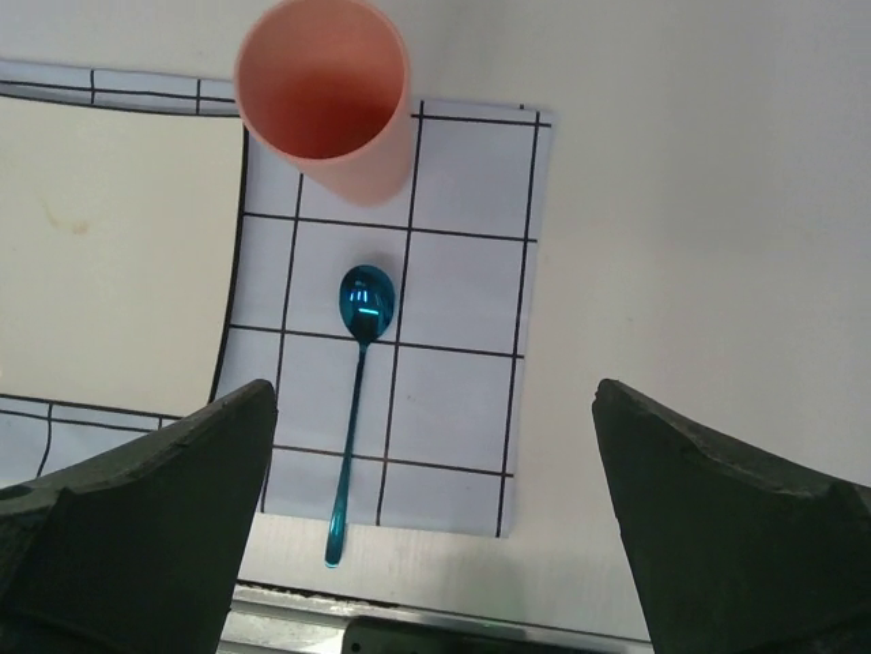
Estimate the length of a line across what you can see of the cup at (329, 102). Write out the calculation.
Physical size ~ 8.5 cm
Edges: (237, 102), (408, 102)
Size in the image = 408 - 237 = 171 px
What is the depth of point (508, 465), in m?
0.369
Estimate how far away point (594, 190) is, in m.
0.374
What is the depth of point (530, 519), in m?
0.368
